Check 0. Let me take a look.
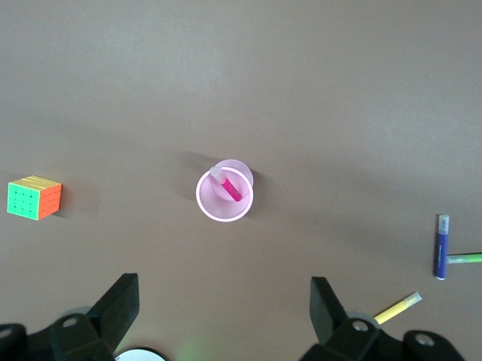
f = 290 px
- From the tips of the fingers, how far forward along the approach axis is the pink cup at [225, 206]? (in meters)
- 0.359m
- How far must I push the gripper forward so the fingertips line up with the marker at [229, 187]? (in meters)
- 0.330m
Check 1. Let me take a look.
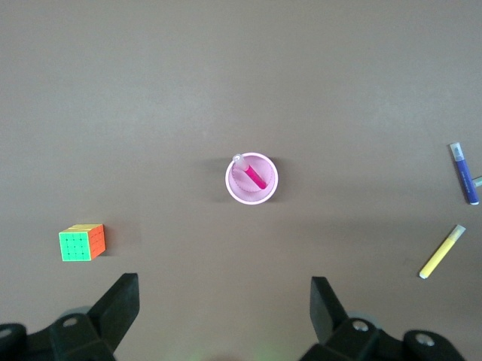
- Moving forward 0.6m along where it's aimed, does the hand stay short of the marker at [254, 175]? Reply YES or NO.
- NO
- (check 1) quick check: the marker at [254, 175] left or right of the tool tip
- right
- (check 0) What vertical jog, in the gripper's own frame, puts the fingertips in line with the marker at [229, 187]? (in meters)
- 0.028m up
